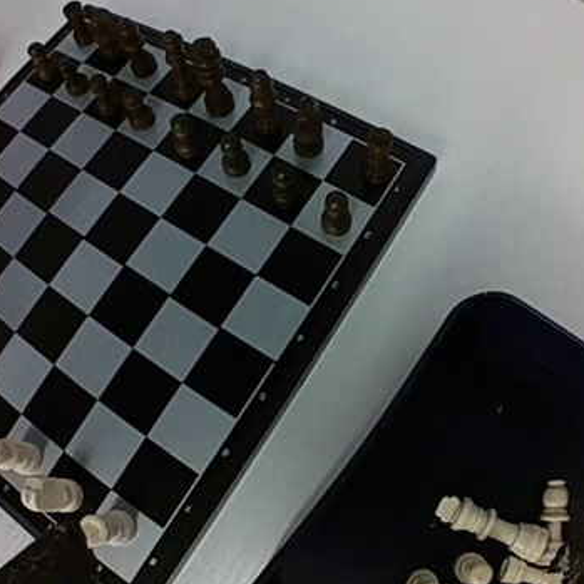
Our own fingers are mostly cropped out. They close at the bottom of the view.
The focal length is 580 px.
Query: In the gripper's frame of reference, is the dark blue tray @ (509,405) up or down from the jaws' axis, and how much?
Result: Down: 9.4 centimetres.
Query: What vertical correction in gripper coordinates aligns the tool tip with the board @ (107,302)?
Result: Down: 5.3 centimetres.
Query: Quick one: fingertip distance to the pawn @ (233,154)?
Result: 23.2 centimetres.
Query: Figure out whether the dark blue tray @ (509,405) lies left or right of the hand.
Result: Right.
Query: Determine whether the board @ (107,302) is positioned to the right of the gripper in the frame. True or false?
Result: False.
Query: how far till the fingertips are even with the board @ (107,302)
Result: 18.5 centimetres.
